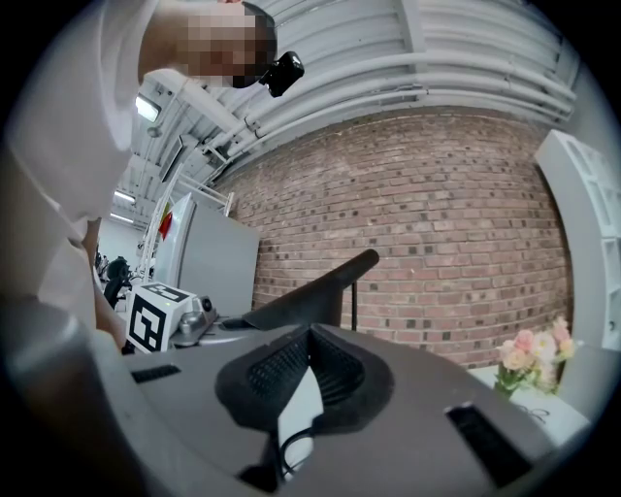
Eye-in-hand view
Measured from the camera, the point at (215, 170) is 170.7 centimeters away.
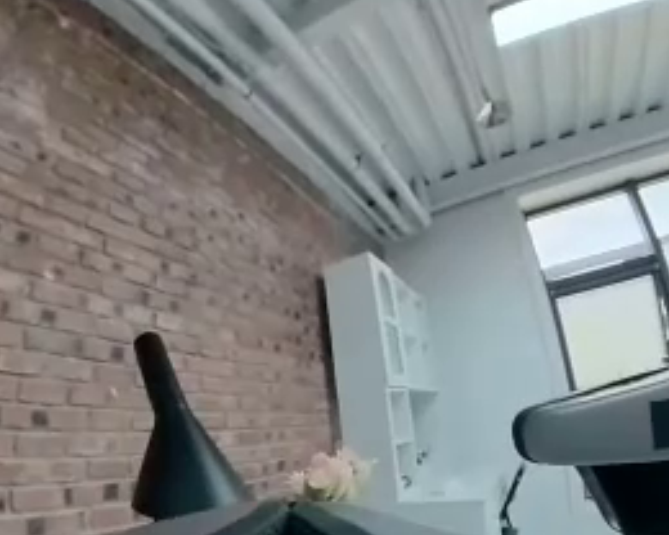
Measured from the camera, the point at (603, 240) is 277.8 centimeters away.
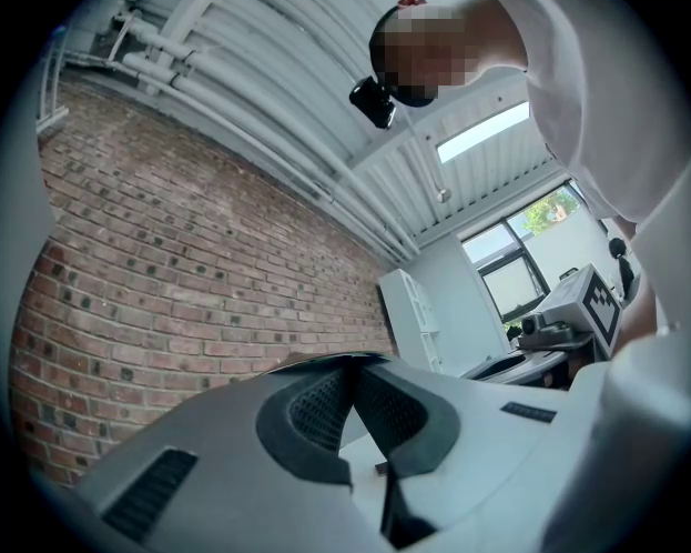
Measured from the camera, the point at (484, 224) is 229.0 centimeters away.
